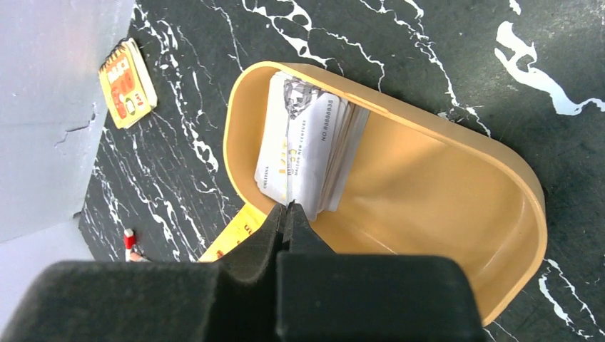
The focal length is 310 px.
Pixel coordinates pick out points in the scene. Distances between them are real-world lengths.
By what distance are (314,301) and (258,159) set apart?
0.201m

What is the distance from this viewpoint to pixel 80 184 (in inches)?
24.11

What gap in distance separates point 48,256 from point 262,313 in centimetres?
86.6

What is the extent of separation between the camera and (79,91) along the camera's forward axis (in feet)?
1.382

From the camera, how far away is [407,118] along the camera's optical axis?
0.141 meters

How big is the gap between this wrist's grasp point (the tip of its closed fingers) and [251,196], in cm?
8.3

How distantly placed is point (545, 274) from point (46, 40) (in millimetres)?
490

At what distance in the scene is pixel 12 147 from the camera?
44.4 cm

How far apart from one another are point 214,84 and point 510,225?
0.250 meters

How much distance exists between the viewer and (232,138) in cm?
22.1

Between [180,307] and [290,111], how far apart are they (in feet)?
0.572

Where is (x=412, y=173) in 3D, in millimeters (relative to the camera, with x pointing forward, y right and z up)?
(184, 65, 0)

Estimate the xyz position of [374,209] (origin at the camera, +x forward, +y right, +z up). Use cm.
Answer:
(20.5, 4.8, -2.3)

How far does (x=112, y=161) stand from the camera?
0.480 meters

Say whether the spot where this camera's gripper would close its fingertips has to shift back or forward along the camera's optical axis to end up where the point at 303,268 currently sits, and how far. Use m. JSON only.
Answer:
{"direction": "back", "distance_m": 0.115}

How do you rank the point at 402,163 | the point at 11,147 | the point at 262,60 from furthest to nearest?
1. the point at 11,147
2. the point at 262,60
3. the point at 402,163

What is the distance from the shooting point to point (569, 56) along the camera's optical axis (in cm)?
13.2

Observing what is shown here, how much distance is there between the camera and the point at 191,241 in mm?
387

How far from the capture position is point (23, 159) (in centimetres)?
47.8

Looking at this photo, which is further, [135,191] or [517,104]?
[135,191]

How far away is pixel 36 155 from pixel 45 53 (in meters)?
0.215

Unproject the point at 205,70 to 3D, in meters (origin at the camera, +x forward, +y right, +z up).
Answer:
(0.284, -0.090, 0.096)

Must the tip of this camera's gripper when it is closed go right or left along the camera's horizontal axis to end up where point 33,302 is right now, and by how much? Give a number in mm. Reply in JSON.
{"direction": "left", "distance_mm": 19}

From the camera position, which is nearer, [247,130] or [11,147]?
[247,130]

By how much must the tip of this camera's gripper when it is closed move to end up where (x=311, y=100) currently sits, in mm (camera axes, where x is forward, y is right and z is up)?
(36, 13, 62)

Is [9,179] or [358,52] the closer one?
[358,52]

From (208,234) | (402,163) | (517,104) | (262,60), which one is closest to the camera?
(517,104)
